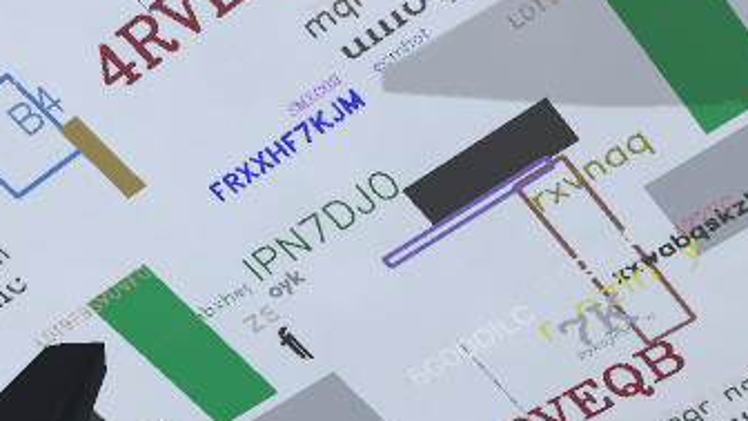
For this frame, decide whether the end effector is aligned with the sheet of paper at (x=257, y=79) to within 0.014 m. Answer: no
